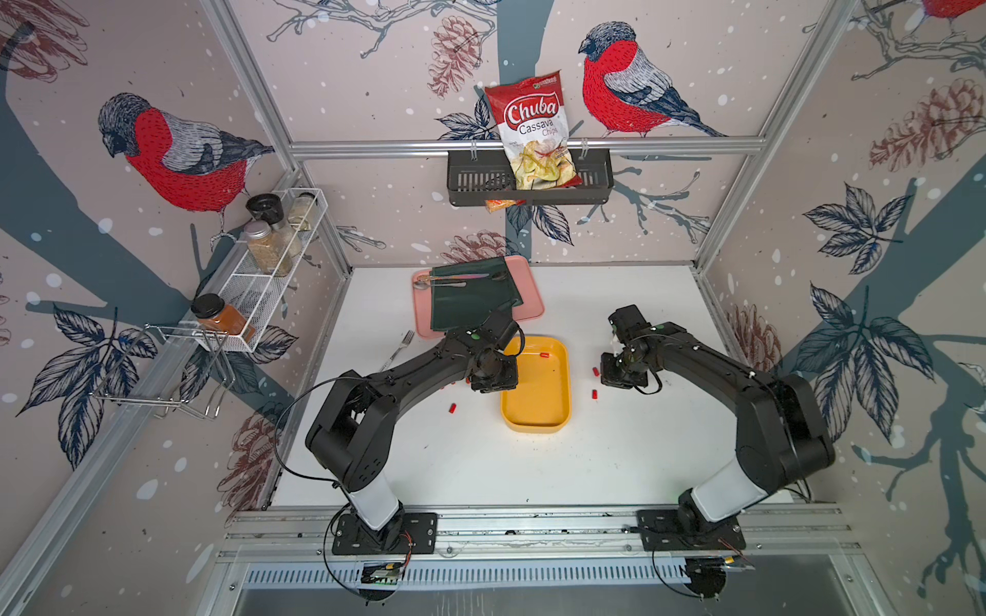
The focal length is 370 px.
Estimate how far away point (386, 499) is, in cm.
61.5
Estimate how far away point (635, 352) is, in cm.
68.8
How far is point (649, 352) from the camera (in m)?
0.669
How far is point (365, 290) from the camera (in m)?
1.186
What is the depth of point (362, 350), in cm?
103.5
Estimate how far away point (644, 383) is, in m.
0.814
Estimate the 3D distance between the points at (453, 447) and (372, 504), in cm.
30.0
